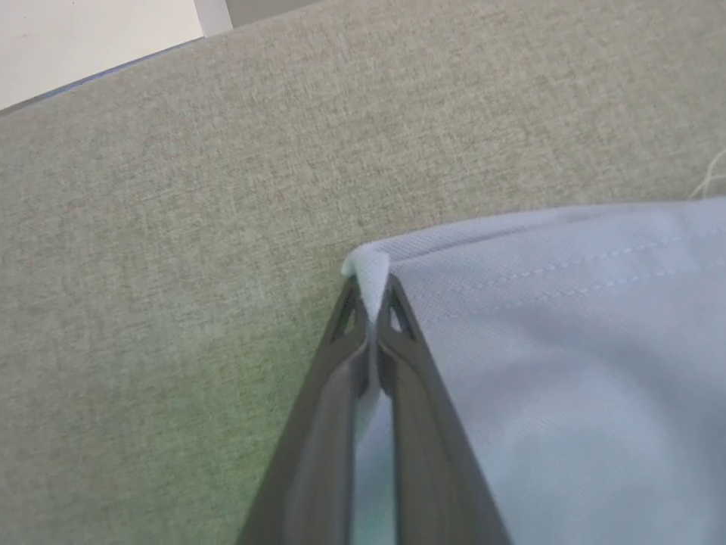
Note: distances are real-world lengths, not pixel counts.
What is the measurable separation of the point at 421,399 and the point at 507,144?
0.305 feet

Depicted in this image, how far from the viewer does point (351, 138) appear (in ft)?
0.408

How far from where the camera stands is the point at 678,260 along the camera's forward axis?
11.6cm

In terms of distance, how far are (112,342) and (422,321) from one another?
10.1 centimetres

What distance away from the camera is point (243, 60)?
0.128m

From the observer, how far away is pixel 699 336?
0.117m

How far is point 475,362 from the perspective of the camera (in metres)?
0.118

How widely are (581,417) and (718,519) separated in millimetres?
53

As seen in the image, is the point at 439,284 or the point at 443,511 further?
the point at 439,284

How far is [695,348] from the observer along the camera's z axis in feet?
0.382

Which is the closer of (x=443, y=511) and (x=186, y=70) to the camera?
(x=443, y=511)

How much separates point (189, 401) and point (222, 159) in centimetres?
8.0

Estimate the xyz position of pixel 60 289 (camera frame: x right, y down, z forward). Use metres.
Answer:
(-0.102, 0.006, 0.121)

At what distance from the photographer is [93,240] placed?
12.2 cm

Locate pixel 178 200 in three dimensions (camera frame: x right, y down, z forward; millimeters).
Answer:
(-62, -24, 123)

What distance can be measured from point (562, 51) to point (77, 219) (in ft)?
0.584

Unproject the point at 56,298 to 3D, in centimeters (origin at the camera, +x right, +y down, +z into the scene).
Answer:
(-10.3, 0.9, 12.0)

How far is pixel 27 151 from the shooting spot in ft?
0.412

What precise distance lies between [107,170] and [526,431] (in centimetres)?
16.2

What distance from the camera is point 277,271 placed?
12.0 cm

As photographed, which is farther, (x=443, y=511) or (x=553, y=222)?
(x=553, y=222)
